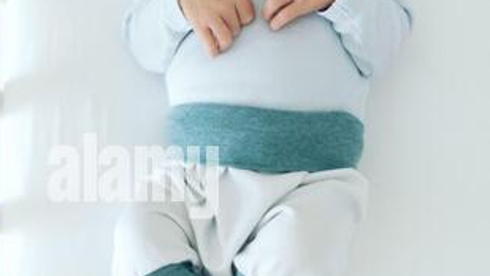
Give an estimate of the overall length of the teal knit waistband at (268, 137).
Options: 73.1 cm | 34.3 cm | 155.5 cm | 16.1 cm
16.1 cm
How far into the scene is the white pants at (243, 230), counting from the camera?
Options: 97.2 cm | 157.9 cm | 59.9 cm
97.2 cm
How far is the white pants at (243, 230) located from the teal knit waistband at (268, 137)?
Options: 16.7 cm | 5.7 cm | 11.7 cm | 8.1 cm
8.1 cm
